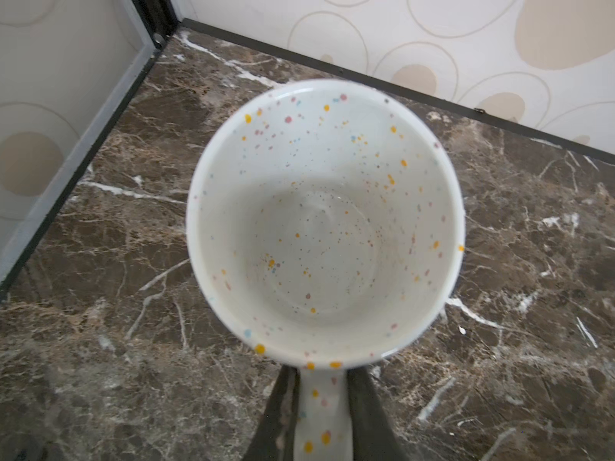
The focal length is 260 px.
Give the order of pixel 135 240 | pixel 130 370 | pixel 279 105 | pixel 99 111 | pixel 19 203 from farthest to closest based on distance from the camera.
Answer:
1. pixel 99 111
2. pixel 19 203
3. pixel 135 240
4. pixel 130 370
5. pixel 279 105

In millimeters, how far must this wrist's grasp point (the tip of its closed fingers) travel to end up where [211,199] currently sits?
71

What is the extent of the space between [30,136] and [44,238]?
0.335ft

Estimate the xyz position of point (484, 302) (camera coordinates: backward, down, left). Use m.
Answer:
(-0.223, 0.060, -0.160)

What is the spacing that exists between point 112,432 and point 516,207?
388 mm

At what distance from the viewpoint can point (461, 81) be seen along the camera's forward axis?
11.68 inches

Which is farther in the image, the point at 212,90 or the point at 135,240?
the point at 212,90

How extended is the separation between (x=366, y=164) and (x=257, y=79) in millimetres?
233

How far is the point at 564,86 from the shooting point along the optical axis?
0.877 ft

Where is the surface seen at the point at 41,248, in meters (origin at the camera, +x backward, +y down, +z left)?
(-0.223, 0.014, 0.216)

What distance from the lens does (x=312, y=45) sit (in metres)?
0.32

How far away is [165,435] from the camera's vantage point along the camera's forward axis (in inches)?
7.34

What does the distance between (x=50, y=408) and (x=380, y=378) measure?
237mm

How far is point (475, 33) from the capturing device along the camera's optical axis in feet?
0.83

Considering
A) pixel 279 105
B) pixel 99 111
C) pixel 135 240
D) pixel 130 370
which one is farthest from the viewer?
pixel 99 111

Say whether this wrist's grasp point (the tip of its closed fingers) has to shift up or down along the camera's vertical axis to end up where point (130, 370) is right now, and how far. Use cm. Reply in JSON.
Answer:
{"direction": "down", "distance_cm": 4.6}

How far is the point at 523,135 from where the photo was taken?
0.28 meters

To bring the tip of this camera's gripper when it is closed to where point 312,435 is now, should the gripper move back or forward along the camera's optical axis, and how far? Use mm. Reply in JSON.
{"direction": "back", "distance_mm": 32}

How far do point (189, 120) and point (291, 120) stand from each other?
0.21 metres

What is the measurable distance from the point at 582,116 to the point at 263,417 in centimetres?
43.8

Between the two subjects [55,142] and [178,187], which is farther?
[55,142]

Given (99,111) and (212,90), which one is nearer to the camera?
(212,90)

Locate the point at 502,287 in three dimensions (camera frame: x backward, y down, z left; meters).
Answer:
(-0.227, 0.049, -0.181)

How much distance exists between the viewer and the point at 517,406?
0.20 meters

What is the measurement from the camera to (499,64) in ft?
0.88

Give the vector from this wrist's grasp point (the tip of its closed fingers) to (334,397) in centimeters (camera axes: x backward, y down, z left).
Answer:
(2.1, -0.7, -0.3)

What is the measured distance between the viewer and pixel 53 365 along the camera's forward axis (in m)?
0.20
